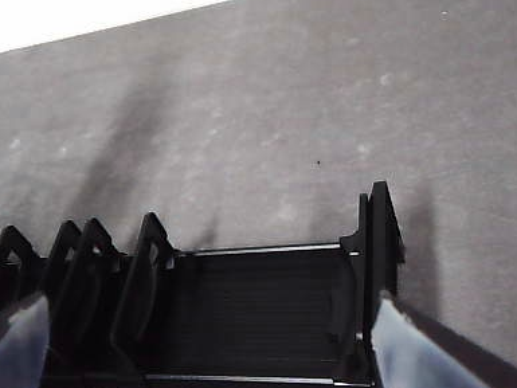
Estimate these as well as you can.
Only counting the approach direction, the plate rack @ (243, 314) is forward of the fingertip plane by 26.7 cm.
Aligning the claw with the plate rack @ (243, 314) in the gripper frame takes 2.3 cm to the right and 17.4 cm down.
